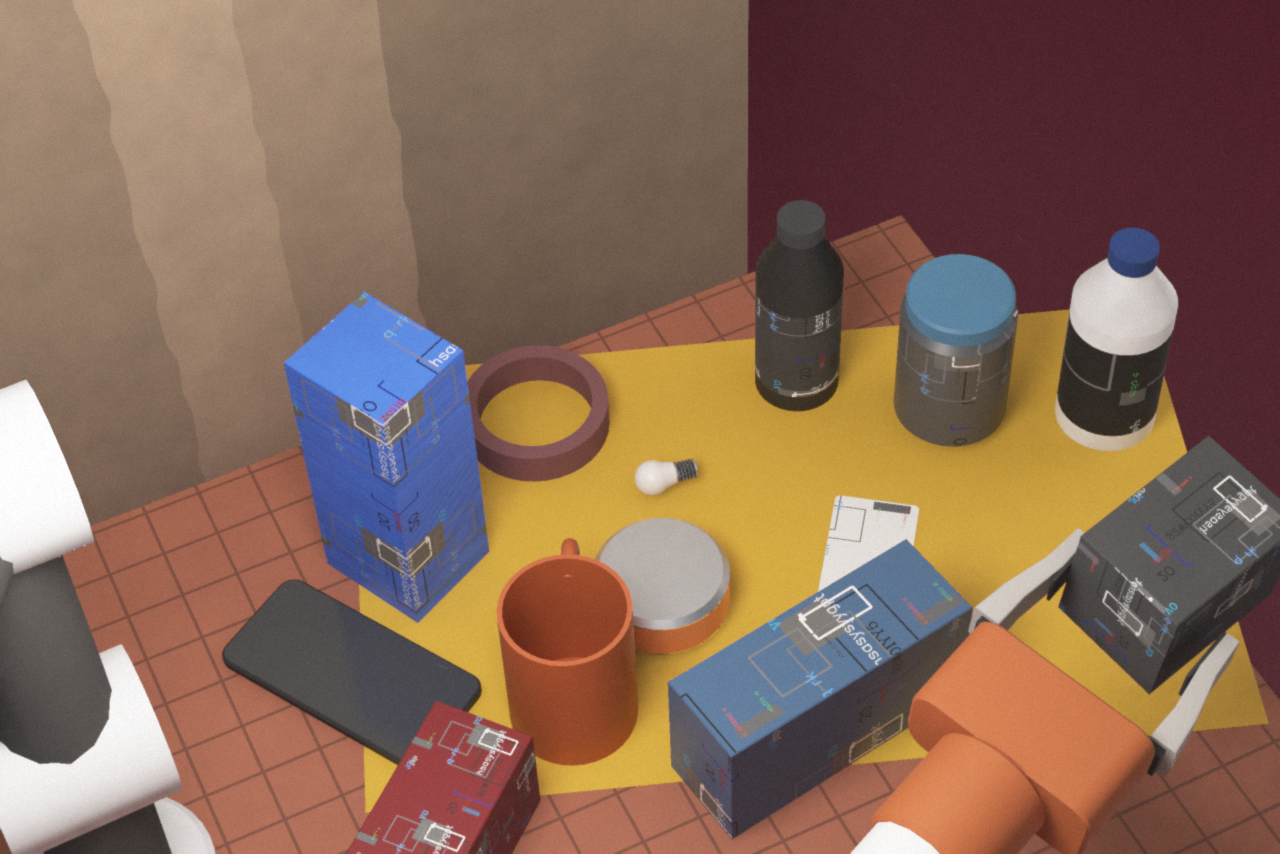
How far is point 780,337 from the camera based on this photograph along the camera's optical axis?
159.8 cm

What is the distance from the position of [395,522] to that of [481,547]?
0.358ft

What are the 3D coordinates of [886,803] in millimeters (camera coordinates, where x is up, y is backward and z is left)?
(-190, -1252, -124)

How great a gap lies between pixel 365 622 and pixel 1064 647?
43.1cm

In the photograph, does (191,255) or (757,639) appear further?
(191,255)

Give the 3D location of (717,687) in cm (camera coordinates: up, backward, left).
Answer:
(-14.7, -140.6, -4.4)

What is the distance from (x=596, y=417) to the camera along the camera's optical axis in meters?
1.62

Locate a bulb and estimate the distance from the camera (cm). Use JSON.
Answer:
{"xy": [663, 475], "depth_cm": 159.6}

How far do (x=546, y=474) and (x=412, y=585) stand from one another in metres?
0.14

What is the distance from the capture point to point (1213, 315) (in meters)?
2.90

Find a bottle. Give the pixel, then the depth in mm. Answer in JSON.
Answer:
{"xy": [798, 312], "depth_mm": 1575}

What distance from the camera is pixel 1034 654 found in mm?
1283

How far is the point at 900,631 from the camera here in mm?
1426

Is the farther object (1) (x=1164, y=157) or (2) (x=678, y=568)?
(1) (x=1164, y=157)

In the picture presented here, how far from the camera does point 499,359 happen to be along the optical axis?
1.66m

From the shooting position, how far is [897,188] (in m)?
3.05

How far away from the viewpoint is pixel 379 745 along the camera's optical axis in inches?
58.52

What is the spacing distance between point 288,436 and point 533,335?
0.22 metres

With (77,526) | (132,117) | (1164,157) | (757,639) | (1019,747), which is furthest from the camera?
(1164,157)
